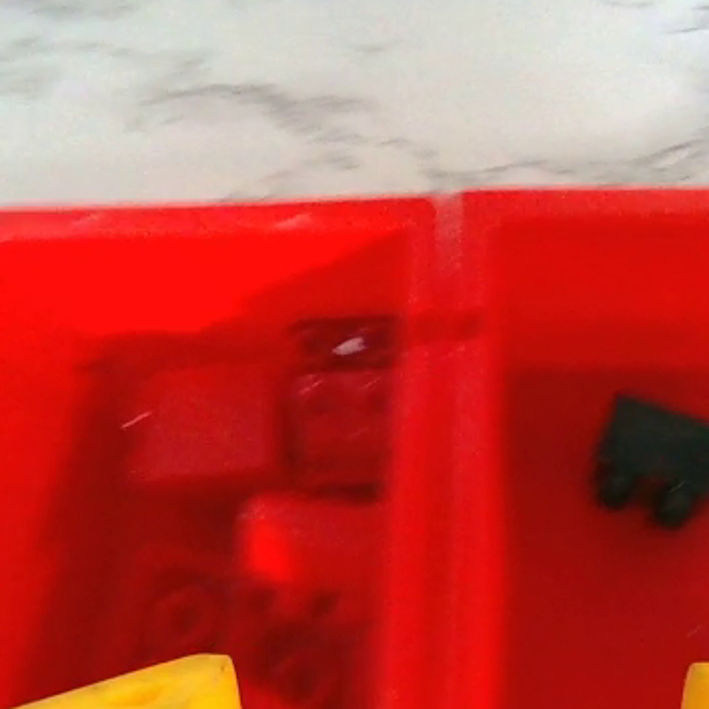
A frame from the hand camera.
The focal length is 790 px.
If you're looking at the small black brick near (657, 457) in the image and want to look at the red legos next, which way do you shift your gaze, right or left?
Answer: Left
The arm nudges the small black brick near (657, 457) directly toward the red legos. In which image direction does the small black brick near (657, 457) move, left or right?
Answer: Left
